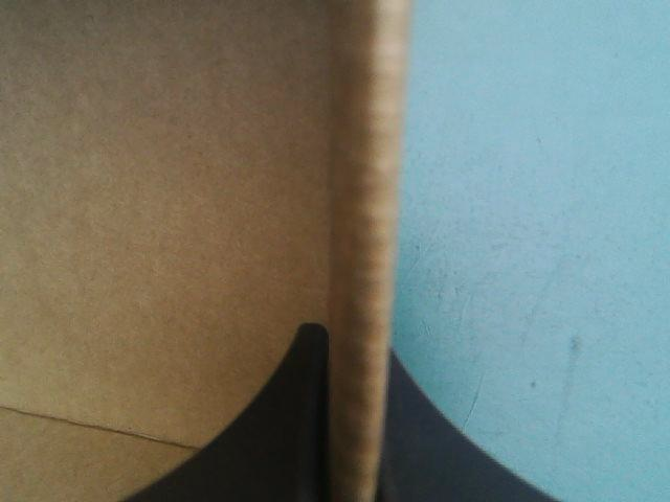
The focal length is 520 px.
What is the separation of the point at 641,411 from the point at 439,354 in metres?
0.12

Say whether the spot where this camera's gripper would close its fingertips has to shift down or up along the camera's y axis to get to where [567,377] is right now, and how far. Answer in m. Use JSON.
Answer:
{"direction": "down", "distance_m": 0.064}

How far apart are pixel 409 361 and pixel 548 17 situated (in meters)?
0.28

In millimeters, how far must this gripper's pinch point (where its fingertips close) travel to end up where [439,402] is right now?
242

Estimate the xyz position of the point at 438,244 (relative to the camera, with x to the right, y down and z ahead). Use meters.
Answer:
(0.074, 0.012, 0.364)

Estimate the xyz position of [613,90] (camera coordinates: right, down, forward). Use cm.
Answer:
(20.0, -9.7, 37.2)

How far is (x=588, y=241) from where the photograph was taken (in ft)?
1.15

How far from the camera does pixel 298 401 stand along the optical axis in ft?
0.28

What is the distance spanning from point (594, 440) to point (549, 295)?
0.09m

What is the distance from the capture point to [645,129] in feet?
1.19

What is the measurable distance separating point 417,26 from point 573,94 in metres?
0.13

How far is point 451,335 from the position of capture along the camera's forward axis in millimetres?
348

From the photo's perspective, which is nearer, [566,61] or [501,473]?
[501,473]

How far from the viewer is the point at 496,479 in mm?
65

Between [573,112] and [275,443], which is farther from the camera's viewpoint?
[573,112]

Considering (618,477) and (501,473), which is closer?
(501,473)

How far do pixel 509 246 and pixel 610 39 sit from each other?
17.3 centimetres

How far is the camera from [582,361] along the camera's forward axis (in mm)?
334

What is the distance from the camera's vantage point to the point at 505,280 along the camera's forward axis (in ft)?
1.15

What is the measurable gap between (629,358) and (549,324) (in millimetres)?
51

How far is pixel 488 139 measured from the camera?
376 millimetres

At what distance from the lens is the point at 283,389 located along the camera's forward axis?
89 mm

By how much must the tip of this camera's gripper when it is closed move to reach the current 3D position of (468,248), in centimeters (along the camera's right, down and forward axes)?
(9.2, -1.7, 23.8)

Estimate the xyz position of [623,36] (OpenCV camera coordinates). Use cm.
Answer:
(21.1, -13.9, 38.1)

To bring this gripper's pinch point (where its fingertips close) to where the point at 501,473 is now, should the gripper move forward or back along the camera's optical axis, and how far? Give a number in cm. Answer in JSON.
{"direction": "back", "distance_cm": 5.6}
